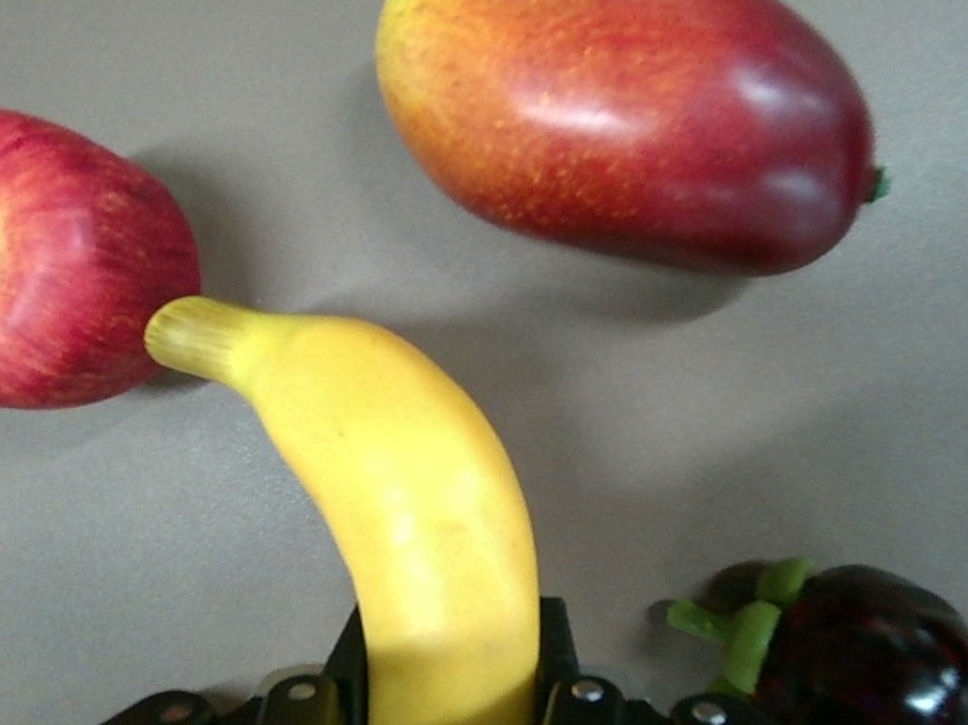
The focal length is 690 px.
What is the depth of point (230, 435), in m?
0.21
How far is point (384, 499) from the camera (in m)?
0.13
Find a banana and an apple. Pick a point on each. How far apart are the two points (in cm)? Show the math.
Banana: at (409, 501), depth: about 12.8 cm
Apple: at (34, 262), depth: about 14.5 cm
Offset across the image: about 9.5 cm
Depth offset = 14.5 - 12.8 = 1.7 cm
Total distance = sqrt(offset across the image^2 + depth offset^2) = sqrt(9.5^2 + 1.7^2) = 9.7 cm
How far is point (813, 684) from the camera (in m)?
0.15
